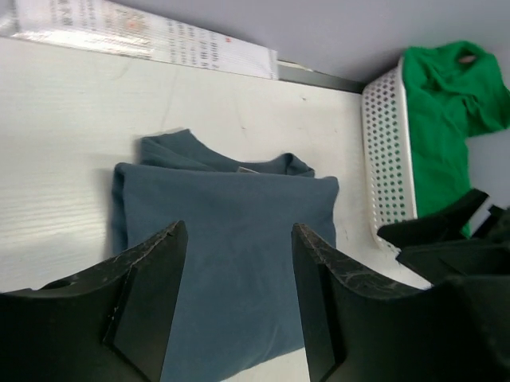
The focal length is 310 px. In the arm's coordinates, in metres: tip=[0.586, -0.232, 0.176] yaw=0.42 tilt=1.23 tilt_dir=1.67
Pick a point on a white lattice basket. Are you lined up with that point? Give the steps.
White lattice basket: pixel (392, 202)
Spot straight below the gripper: (124, 243)
Error right in the picture ≈ 0.376 m
Error up in the picture ≈ 0.076 m
Picture right, in the arm's axes = (cos(yaw), sin(yaw)) = (cos(0.42), sin(0.42)) = (0.913, 0.408)
Picture up, in the arm's axes = (-sin(yaw), cos(yaw)) = (-0.408, 0.913)
Move = error right × picture right + error up × picture up = 0.376 × (0.913, 0.408) + 0.076 × (-0.408, 0.913) = (0.312, 0.223) m
New position = tip + move = (0.586, -0.232) + (0.312, 0.223) = (0.898, -0.009) m
Distance to move = √(0.312² + 0.223²) = 0.384 m
Lined up (within 0.02 m)? 0.384 ≥ 0.02, so no
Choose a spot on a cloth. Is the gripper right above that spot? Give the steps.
Cloth: pixel (236, 318)
Spot straight below the gripper: (124, 243)
Error right in the picture ≈ 0.119 m
Error up in the picture ≈ -0.070 m
Picture right, in the arm's axes = (cos(yaw), sin(yaw)) = (cos(0.42), sin(0.42)) = (0.913, 0.408)
Picture up, in the arm's axes = (-sin(yaw), cos(yaw)) = (-0.408, 0.913)
Move = error right × picture right + error up × picture up = 0.119 × (0.913, 0.408) + (-0.070) × (-0.408, 0.913) = (0.137, -0.015) m
New position = tip + move = (0.586, -0.232) + (0.137, -0.015) = (0.723, -0.247) m
Distance to move = √(0.137² + (-0.015)²) = 0.138 m
Lined up (within 0.02 m)? 0.138 ≥ 0.02, so no
